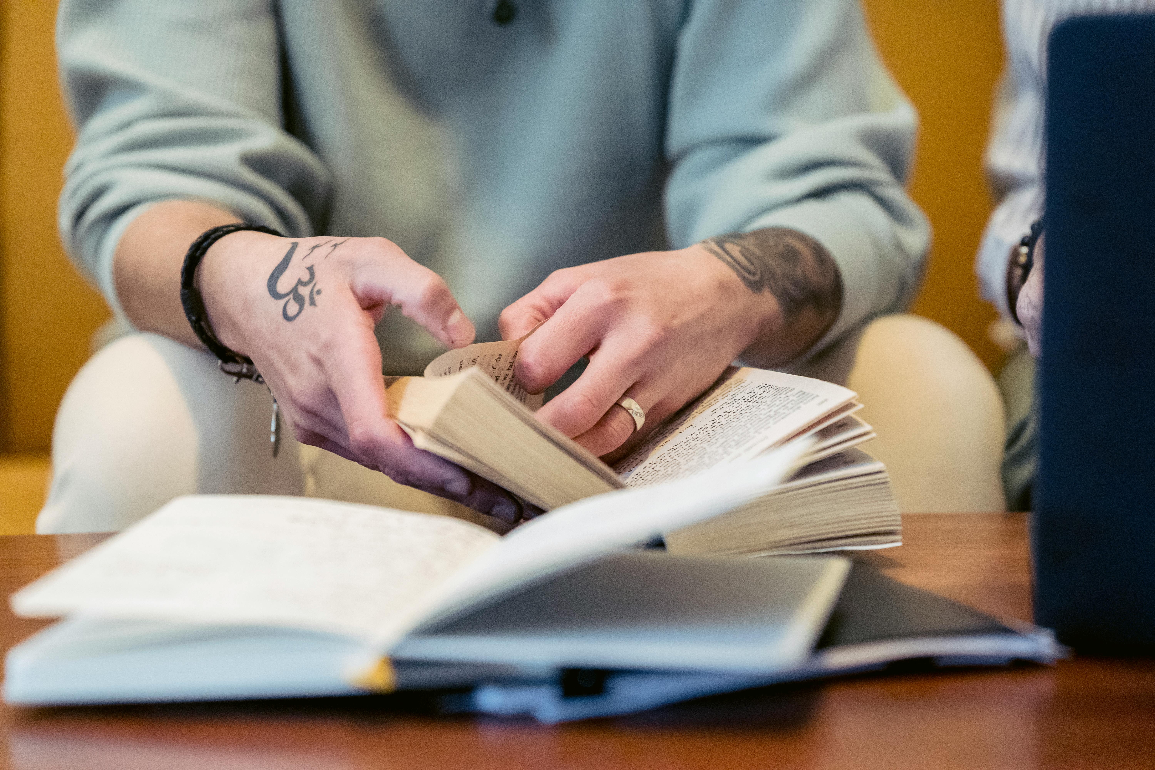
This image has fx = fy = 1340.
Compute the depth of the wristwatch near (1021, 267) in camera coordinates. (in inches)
29.8
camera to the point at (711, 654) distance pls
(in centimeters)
38.2
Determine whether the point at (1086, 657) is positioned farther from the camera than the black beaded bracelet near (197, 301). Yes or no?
no
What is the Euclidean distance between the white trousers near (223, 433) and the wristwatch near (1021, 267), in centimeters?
44.6
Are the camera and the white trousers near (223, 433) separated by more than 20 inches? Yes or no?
yes
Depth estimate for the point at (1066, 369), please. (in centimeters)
41.3
